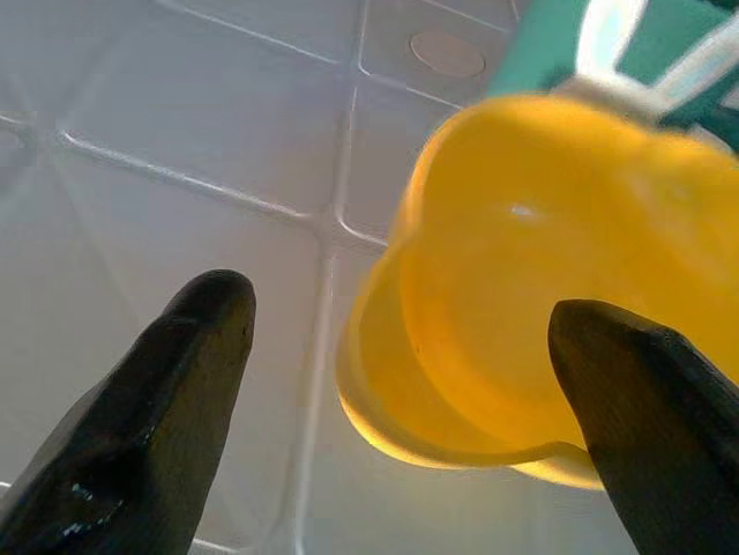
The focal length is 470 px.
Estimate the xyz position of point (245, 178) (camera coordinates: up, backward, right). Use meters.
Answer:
(0.037, -0.181, -0.049)

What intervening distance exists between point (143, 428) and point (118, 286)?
10.0cm

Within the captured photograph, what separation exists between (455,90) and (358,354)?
19.4cm

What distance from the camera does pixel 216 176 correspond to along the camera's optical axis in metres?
0.178

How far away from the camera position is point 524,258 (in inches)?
6.21

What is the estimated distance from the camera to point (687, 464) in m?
0.064

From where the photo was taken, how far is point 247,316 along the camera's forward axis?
95 mm

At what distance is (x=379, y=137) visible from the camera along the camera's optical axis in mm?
214

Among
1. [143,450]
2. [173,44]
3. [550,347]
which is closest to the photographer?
[143,450]

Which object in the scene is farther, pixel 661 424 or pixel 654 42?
pixel 654 42

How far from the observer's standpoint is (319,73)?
9.10 inches

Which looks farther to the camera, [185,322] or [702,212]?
[702,212]

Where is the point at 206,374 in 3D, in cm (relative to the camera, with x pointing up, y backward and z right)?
(-1.6, -7.3, -2.6)

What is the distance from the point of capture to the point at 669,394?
0.225 feet

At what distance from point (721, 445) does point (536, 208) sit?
0.109m

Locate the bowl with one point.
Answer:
(542, 301)

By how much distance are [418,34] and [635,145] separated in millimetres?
170

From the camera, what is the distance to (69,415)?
0.200ft
